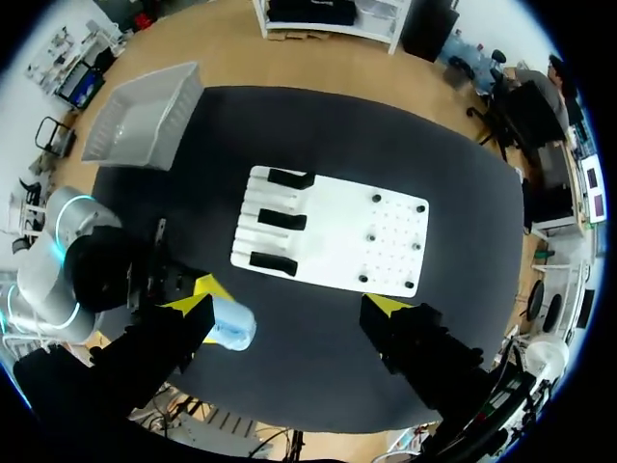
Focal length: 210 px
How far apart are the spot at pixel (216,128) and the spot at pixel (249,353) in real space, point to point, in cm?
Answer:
Best guess: 40.6cm.
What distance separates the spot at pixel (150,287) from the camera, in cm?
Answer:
I'd estimate 15.8cm.
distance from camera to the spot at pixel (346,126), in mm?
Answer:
Estimated at 316mm.
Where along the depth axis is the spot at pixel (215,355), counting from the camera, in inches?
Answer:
The depth is 11.4in.
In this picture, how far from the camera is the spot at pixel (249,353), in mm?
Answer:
Its depth is about 287mm.
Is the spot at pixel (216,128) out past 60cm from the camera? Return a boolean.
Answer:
False
